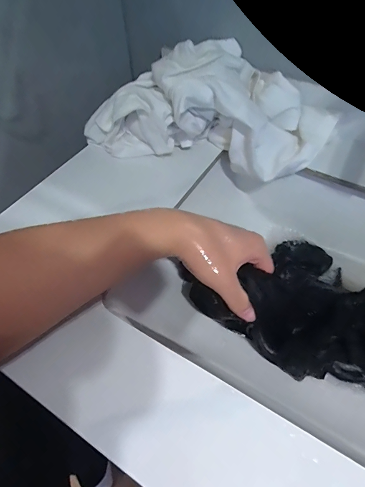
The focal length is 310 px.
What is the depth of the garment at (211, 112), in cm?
44.2
